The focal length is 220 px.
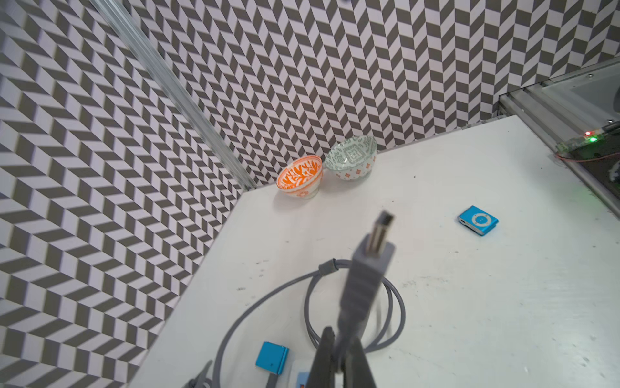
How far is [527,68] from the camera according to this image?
0.424 m

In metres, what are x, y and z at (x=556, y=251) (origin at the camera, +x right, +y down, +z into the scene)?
(0.257, 0.044, 0.245)

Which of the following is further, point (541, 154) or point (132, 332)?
point (132, 332)

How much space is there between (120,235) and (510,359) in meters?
0.581

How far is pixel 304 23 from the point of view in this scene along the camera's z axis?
0.423 metres

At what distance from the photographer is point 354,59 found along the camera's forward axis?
1.486 ft

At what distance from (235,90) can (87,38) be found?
246 mm

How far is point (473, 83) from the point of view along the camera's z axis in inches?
17.91

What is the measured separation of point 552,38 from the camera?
0.391m

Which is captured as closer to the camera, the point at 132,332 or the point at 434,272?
the point at 434,272

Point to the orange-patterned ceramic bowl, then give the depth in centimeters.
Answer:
(299, 174), 52.3 centimeters

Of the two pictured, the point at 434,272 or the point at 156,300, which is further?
the point at 156,300

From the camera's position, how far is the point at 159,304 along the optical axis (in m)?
0.422

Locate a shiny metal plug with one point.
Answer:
(382, 228)

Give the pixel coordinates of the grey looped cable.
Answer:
[360, 288]

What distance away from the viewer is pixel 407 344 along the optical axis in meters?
0.245

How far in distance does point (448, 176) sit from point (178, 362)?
1.771 ft

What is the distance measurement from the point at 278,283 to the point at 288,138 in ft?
1.213

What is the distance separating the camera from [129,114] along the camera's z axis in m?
0.429

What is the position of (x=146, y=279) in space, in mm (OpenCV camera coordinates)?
(-347, 126, 410)
